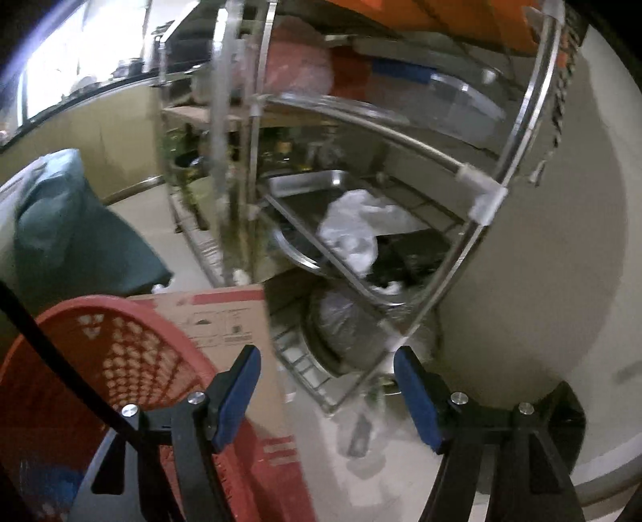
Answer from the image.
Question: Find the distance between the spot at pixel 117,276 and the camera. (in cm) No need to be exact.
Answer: ~26cm

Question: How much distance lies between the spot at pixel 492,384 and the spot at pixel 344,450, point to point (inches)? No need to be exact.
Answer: ~17in

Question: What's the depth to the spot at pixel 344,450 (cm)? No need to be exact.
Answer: ~53cm

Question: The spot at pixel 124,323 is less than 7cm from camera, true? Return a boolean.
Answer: false

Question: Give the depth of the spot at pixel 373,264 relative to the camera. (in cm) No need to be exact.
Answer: ~30cm

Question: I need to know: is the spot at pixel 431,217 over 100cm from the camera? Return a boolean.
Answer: false

